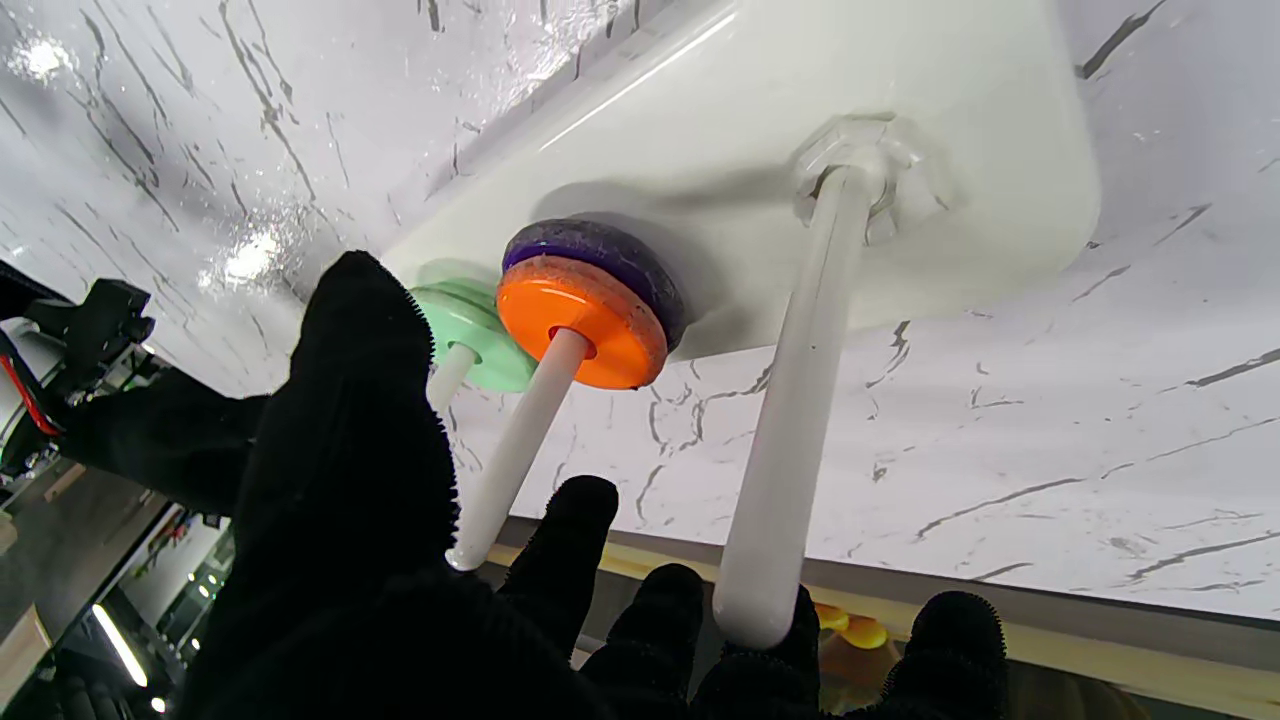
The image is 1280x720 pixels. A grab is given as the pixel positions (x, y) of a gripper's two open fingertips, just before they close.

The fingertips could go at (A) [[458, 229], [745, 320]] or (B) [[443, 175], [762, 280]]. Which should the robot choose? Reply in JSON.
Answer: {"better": "A", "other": "slips"}

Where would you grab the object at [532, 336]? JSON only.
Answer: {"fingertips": [[472, 226], [712, 352]]}

